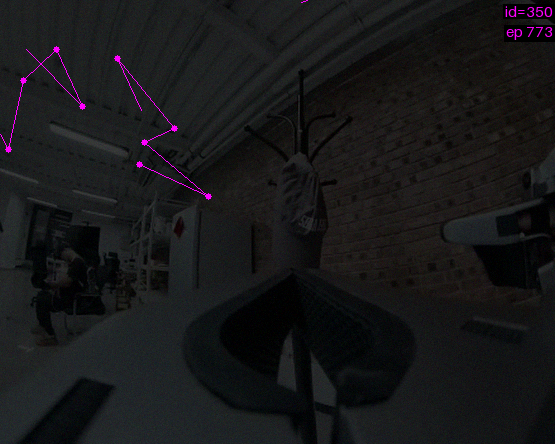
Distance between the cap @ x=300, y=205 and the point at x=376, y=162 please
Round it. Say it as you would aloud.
Ninety-two centimetres
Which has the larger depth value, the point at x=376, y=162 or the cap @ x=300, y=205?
The point at x=376, y=162
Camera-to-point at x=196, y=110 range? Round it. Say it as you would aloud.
Two hundred fifteen centimetres
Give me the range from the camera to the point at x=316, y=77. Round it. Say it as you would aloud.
One hundred thirty-nine centimetres
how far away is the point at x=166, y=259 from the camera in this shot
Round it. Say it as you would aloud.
Two hundred eighty-six centimetres
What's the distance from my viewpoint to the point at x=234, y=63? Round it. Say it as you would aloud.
One hundred fifty-one centimetres
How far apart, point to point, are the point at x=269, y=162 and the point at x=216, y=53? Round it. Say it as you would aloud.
One hundred twenty-four centimetres
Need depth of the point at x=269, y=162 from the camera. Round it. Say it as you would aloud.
One hundred eighty centimetres
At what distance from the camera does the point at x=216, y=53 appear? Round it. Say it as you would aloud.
One hundred thirty-eight centimetres
